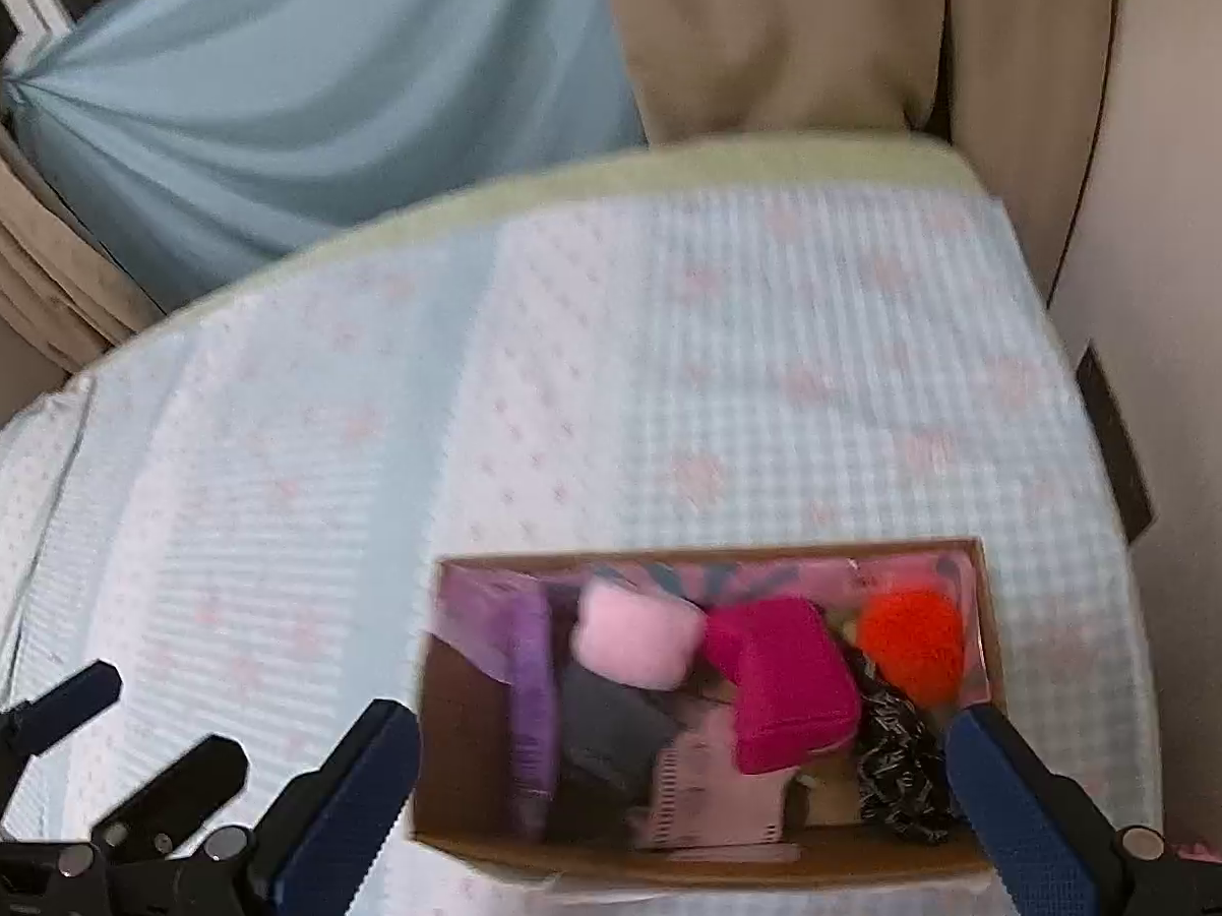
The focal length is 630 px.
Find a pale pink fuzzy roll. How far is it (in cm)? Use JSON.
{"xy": [637, 635], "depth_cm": 32.2}
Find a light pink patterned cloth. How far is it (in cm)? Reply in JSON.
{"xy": [709, 798], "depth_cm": 29.8}
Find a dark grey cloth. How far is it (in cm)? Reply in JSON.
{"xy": [612, 732], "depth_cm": 32.0}
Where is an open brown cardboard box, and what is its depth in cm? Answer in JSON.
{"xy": [698, 859], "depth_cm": 27.5}
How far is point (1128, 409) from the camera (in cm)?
55.5
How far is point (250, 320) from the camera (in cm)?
70.6
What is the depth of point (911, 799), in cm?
28.6
